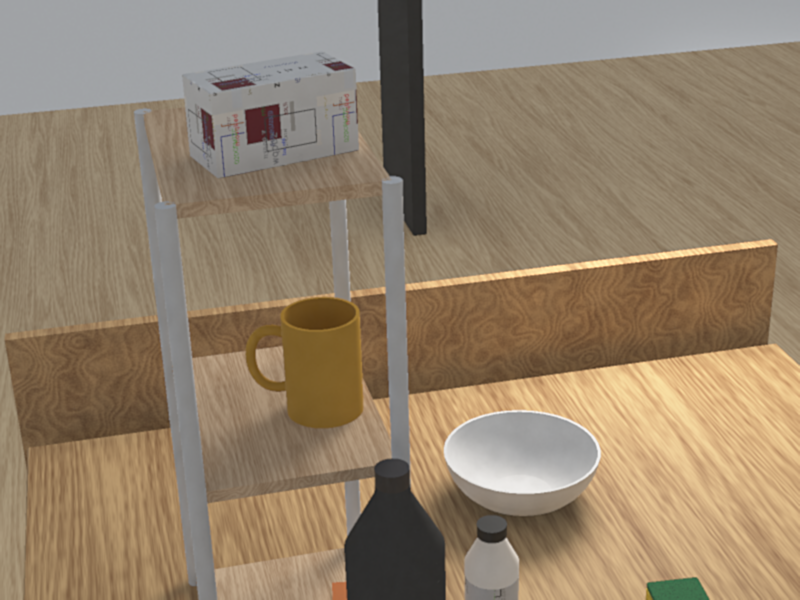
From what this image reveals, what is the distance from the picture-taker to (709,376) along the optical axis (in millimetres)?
1903

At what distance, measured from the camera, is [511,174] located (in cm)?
481.0

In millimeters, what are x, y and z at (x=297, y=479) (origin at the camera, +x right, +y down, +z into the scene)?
(-90, 158, 1189)

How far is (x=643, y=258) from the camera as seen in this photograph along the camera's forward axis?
1936 mm

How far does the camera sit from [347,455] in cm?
121.9

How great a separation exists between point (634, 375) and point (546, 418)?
0.263 meters

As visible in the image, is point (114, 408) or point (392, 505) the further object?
point (114, 408)

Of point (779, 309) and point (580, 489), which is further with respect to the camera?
point (779, 309)

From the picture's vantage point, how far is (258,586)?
1482 millimetres

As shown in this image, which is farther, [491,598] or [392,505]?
[491,598]

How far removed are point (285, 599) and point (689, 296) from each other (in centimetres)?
81.5

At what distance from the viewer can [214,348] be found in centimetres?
183.1

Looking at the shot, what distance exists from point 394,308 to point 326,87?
0.192 meters

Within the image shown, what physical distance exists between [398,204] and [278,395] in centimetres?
30.7

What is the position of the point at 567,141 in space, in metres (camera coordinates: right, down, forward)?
(0.633, -0.599, 5.114)

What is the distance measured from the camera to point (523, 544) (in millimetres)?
1558

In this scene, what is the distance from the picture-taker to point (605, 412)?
1.822 meters
